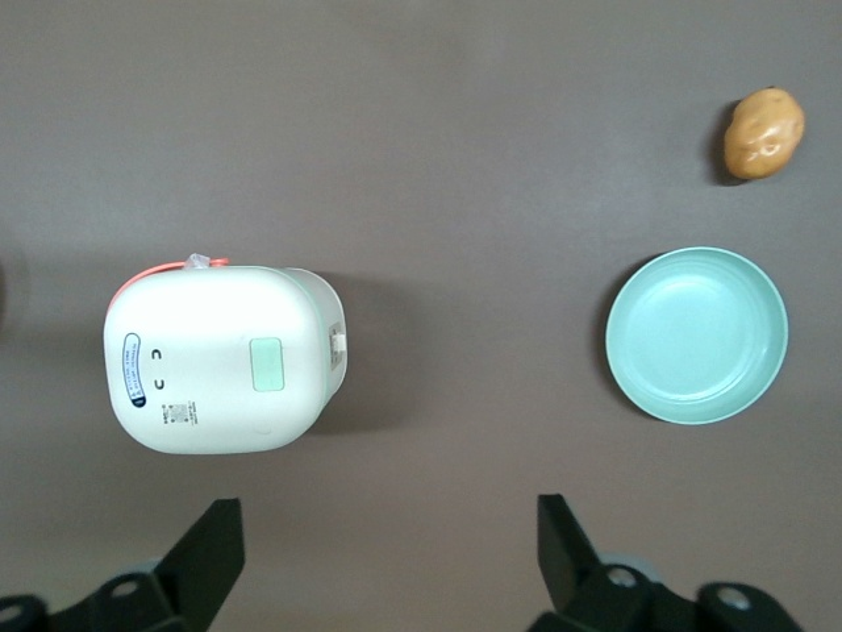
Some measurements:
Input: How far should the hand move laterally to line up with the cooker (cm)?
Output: left 16.4 cm
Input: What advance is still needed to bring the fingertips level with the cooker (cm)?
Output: roughly 26.2 cm
